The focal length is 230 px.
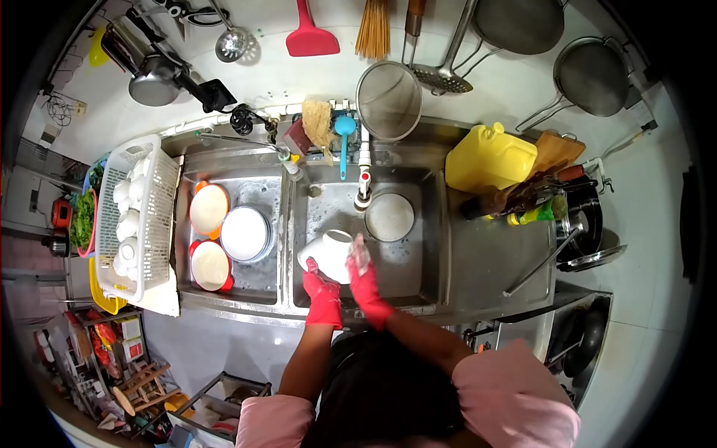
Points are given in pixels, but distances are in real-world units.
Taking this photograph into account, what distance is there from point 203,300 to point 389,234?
0.750m

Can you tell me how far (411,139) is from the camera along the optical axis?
0.706 m

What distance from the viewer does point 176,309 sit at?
2.149 ft

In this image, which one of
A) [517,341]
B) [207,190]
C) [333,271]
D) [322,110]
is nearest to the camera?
[517,341]

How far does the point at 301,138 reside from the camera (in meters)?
0.539

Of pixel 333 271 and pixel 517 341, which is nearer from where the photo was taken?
pixel 517 341

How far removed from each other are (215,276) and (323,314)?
0.591 m

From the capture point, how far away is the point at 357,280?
0.558 m

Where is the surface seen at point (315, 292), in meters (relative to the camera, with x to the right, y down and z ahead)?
(-0.079, 0.153, 0.513)

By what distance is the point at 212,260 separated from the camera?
2.741 ft

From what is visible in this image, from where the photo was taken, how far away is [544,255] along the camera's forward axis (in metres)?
0.692

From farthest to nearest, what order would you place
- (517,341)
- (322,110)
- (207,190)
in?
1. (207,190)
2. (322,110)
3. (517,341)

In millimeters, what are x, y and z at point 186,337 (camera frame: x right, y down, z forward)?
(-1434, 986, 1471)

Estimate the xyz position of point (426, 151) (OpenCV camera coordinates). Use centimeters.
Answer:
(26.2, -25.4, 71.9)

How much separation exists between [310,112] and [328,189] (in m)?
0.441

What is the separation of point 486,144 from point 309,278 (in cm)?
53.2

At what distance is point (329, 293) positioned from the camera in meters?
0.515

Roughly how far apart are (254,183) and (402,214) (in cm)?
60.1

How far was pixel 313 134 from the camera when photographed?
1.833 feet

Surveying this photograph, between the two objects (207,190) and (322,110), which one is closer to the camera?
(322,110)

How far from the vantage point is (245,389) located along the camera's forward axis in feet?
4.180

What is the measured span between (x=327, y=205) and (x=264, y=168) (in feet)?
0.949
